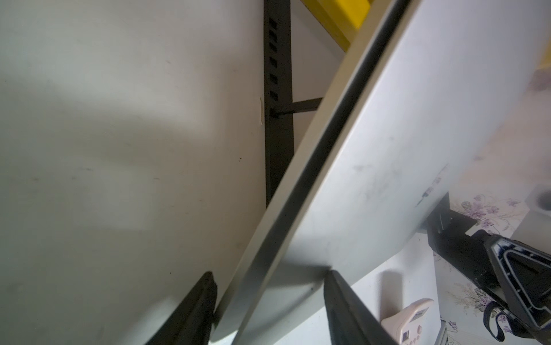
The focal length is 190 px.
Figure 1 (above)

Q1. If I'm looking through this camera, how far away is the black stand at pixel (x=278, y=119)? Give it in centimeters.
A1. 15.7 cm

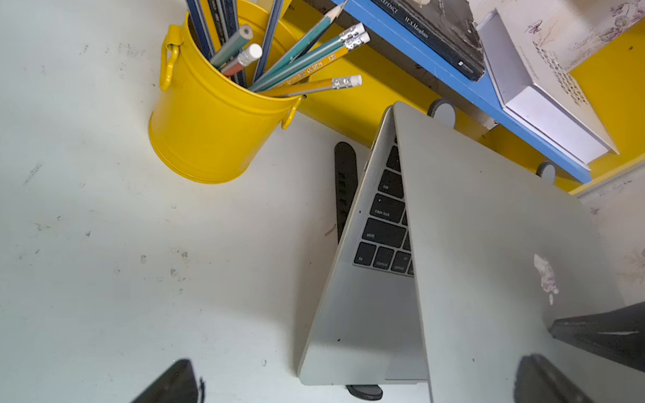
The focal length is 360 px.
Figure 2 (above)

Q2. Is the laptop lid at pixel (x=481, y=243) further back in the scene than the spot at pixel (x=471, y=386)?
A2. Yep

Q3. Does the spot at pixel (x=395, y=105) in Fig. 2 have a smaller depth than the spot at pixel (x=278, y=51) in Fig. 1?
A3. Nope

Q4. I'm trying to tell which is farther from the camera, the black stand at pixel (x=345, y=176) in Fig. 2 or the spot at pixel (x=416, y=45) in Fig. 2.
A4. The black stand at pixel (x=345, y=176) in Fig. 2

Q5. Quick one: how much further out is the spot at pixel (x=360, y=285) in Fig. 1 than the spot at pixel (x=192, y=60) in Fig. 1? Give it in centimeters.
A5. 12.3 cm

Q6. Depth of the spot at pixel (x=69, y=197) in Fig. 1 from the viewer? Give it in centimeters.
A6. 7.6 cm

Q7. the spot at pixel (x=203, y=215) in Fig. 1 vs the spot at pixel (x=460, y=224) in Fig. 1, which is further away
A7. The spot at pixel (x=460, y=224) in Fig. 1

